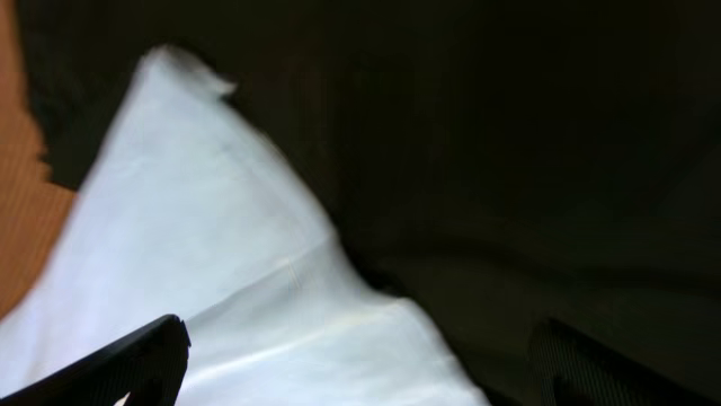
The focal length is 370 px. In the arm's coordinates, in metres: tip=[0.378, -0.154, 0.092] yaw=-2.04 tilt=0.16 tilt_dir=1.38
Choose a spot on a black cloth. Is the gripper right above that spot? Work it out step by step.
Black cloth: at (491, 128)
Going straight down, the gripper lands at: (389, 183)
Gap right in the picture ≈ 0.044 m
Gap up in the picture ≈ 0.031 m
Picture right, in the arm's axes = (cos(yaw), sin(yaw)) = (cos(-2.04), sin(-2.04)) = (-0.452, -0.892)
Picture up, in the arm's axes = (-sin(yaw), cos(yaw)) = (0.892, -0.452)
Move = gap right · picture right + gap up · picture up = 0.044 · (-0.452, -0.892) + 0.031 · (0.892, -0.452) = (0.008, -0.053) m
Goal = tip + move = (0.378, -0.154) + (0.008, -0.053) = (0.386, -0.207) m
Distance to move = √(0.008² + (-0.053)²) = 0.054 m
Lined up (within 0.02 m)? 0.054 ≥ 0.02, so no
